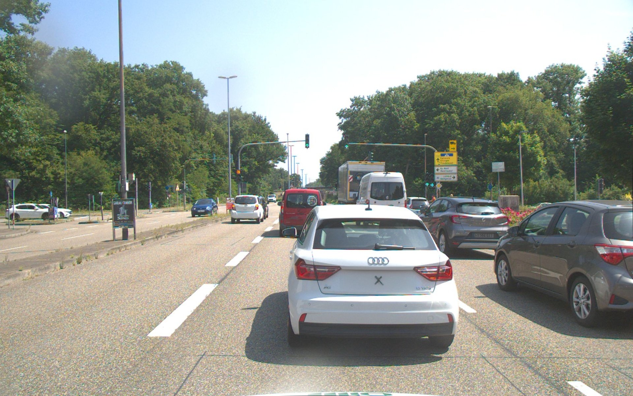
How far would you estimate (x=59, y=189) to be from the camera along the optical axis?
71.5 metres

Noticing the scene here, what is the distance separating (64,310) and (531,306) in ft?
21.1

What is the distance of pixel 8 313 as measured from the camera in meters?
6.84

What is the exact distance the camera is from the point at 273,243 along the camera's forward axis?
17.4 metres

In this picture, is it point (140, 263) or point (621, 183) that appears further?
point (621, 183)

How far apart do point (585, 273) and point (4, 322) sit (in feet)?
23.5

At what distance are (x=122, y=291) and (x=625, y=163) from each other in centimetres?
2449

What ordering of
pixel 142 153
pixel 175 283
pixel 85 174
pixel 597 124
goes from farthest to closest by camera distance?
pixel 142 153, pixel 85 174, pixel 597 124, pixel 175 283

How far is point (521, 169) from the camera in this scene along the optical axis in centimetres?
4111

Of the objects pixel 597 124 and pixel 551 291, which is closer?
pixel 551 291

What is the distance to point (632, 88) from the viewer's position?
75.1ft

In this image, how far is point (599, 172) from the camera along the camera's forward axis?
25.6 meters

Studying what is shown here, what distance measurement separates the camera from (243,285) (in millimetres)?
9218

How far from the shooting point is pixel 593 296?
645 centimetres

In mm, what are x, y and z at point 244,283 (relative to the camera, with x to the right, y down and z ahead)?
(-1358, 1496, 9389)

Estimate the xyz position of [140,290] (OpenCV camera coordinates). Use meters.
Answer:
(-2.89, 1.46, 8.49)

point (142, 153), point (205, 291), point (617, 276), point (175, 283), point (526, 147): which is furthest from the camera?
point (142, 153)

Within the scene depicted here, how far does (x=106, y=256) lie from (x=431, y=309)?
1044cm

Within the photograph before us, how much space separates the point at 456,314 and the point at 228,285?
5.18 meters

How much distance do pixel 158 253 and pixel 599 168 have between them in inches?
839

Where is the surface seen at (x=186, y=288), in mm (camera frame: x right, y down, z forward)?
(-2218, 1454, 8699)

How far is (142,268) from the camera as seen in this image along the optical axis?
1117cm

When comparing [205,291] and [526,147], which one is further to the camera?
[526,147]
